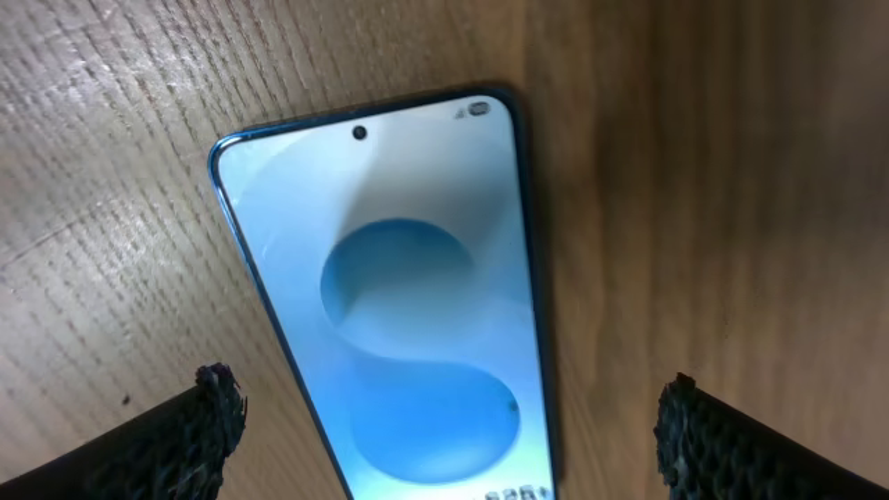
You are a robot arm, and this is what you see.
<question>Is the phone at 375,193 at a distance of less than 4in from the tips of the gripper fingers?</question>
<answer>Yes</answer>
